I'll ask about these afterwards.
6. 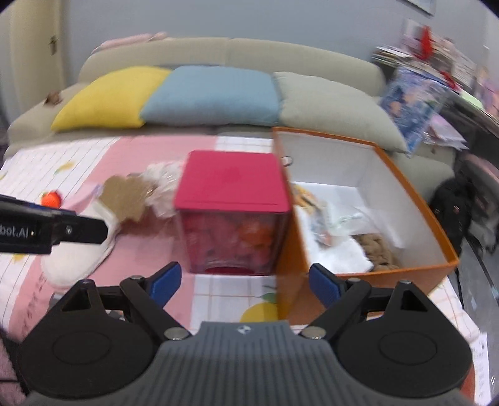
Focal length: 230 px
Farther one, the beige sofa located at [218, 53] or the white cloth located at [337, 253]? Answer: beige sofa
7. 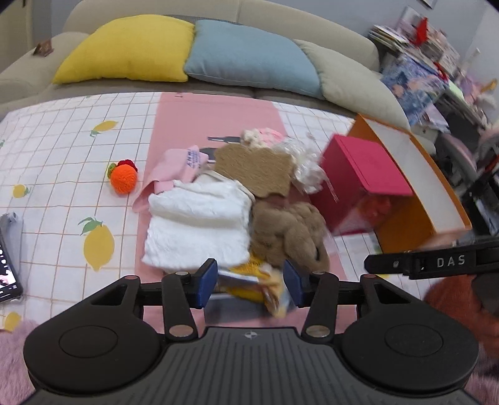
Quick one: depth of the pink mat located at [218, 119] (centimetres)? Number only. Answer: 47.7
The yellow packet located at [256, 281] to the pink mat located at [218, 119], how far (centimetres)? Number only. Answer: 37.0
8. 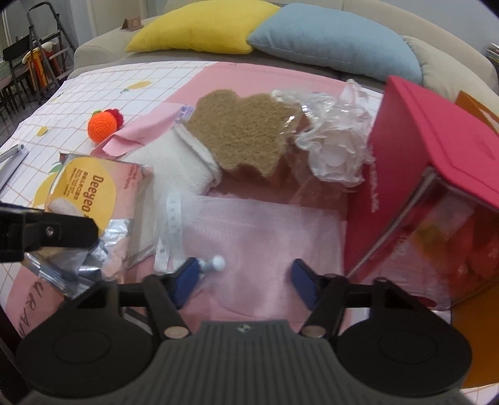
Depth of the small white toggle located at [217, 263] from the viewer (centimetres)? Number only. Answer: 15.7
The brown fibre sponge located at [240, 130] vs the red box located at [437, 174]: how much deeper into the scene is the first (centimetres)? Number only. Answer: 11.5
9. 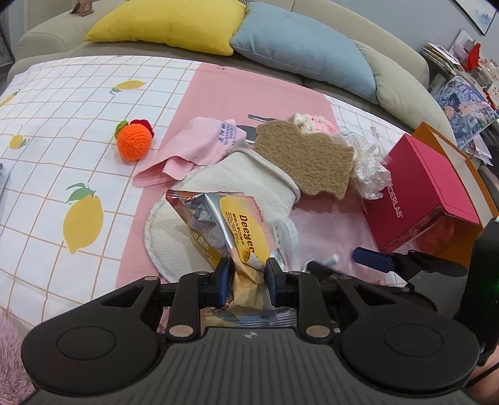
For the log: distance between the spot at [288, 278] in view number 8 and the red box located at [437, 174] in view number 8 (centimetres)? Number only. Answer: 12.1
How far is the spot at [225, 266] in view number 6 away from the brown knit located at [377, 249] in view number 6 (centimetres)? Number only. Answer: 20.4
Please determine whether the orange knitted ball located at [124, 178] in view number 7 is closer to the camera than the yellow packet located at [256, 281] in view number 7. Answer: No
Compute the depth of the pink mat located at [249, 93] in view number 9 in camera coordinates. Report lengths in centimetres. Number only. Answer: 38.9
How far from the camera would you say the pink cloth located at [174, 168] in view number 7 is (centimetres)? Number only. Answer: 33.3
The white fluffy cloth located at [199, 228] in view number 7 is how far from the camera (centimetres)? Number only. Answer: 25.9
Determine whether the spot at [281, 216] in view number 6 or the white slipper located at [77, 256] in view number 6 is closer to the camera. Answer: spot at [281, 216] in view number 6
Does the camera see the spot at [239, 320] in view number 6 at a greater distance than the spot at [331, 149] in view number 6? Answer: No
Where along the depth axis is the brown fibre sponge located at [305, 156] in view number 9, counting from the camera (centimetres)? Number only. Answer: 24.4
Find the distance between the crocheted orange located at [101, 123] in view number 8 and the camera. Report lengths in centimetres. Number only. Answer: 23.6
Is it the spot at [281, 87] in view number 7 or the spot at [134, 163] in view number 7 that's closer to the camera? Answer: spot at [134, 163] in view number 7
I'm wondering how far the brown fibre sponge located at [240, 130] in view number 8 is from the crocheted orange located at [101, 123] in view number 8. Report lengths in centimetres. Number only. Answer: 19.1
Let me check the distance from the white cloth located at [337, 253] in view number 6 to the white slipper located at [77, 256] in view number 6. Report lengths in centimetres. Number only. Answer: 36.8
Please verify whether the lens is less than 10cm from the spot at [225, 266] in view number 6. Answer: No
